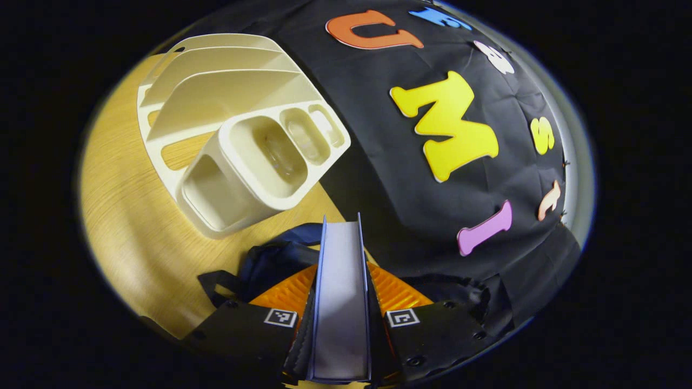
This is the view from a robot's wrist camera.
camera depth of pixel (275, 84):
9.4 inches
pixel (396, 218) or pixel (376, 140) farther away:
pixel (396, 218)
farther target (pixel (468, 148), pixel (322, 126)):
pixel (468, 148)
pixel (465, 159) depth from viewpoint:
17.5 inches
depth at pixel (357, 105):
16.9 inches
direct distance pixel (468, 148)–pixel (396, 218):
14.5 inches
